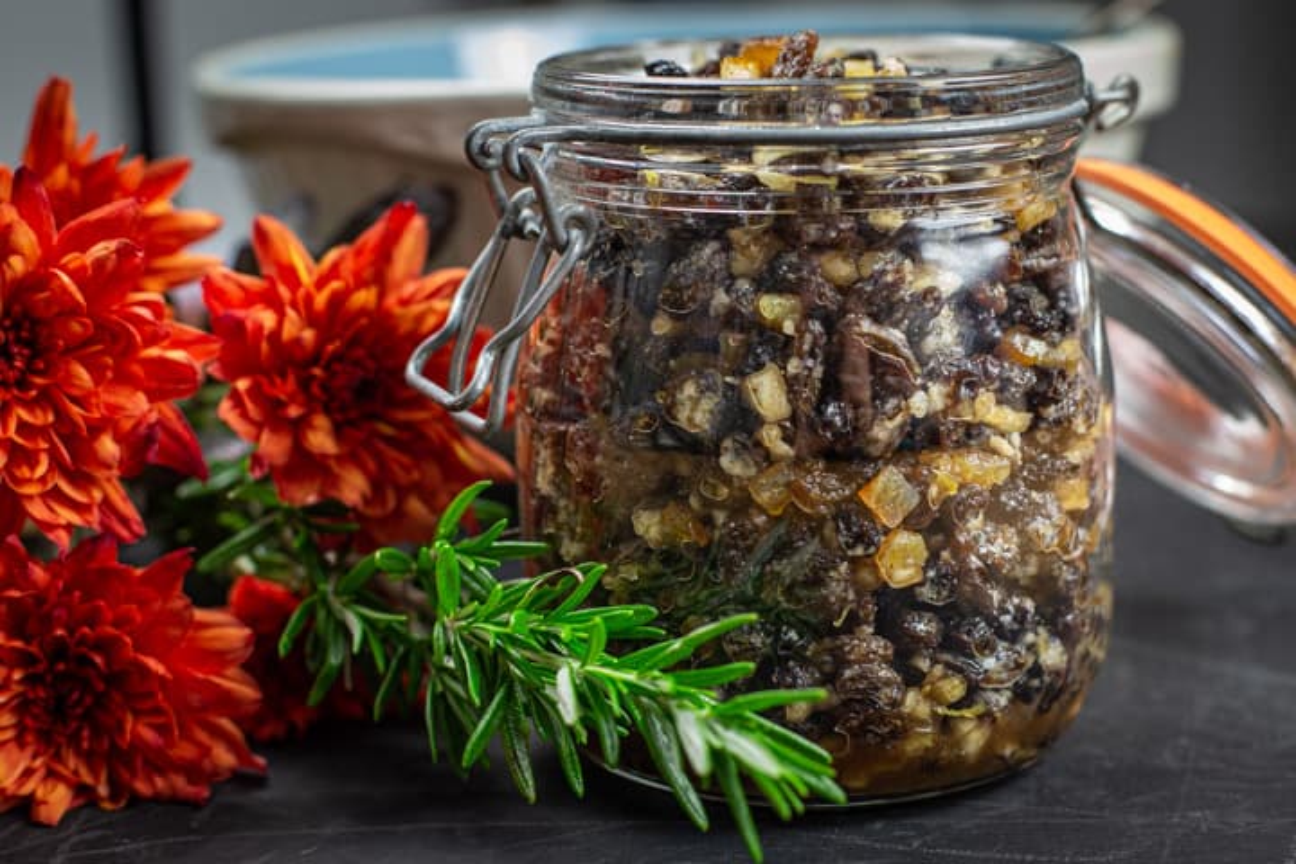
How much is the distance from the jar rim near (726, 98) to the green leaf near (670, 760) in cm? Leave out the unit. 10.6
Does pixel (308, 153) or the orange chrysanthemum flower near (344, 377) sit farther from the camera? pixel (308, 153)
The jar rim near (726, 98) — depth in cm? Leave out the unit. 40.3
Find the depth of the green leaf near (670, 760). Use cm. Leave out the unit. 38.9
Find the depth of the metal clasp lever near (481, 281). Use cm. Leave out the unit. 44.0
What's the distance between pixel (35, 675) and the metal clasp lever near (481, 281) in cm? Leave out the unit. 10.2
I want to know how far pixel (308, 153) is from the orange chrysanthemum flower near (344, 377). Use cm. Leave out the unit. 16.6
